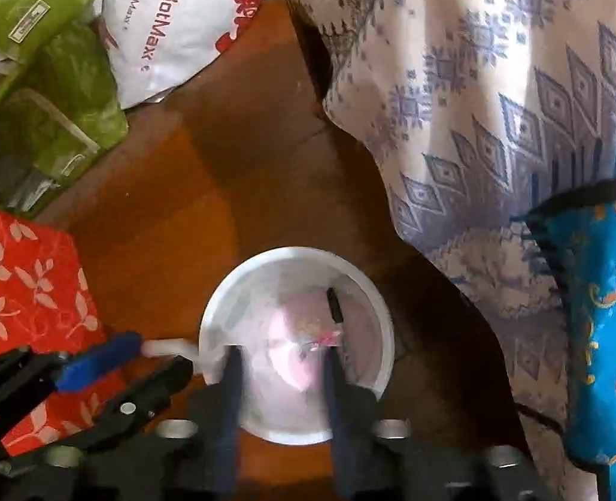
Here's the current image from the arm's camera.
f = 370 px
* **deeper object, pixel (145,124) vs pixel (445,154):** pixel (145,124)
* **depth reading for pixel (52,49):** 42.8 cm
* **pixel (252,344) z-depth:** 44.9 cm
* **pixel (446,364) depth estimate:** 47.4 cm
